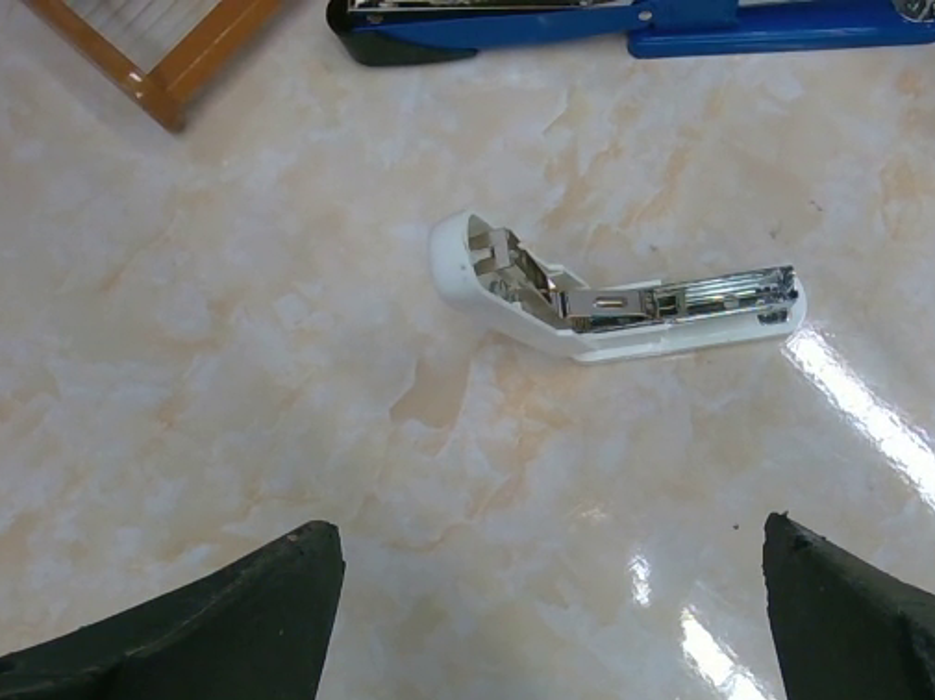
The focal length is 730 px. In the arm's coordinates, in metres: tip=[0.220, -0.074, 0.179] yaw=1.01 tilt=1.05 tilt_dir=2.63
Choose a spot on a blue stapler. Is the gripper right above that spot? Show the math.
Blue stapler: pixel (382, 32)
Going straight down, the gripper lands at: (585, 559)
Error right in the image ≈ -0.089 m
Error up in the image ≈ 0.236 m
Image right, in the arm's axes = (cos(yaw), sin(yaw)) = (cos(1.01), sin(1.01)) = (0.532, 0.847)
Image up, in the arm's axes = (-sin(yaw), cos(yaw)) = (-0.847, 0.532)
Move = error right * image right + error up * image up = -0.089 * (0.532, 0.847) + 0.236 * (-0.847, 0.532) = (-0.247, 0.050) m
Goal = tip + move = (0.220, -0.074) + (-0.247, 0.050) = (-0.027, -0.024) m
Distance to move = sqrt((-0.247)^2 + 0.050^2) = 0.252 m
Lined up (within 0.02 m)? 0.252 >= 0.02, so no
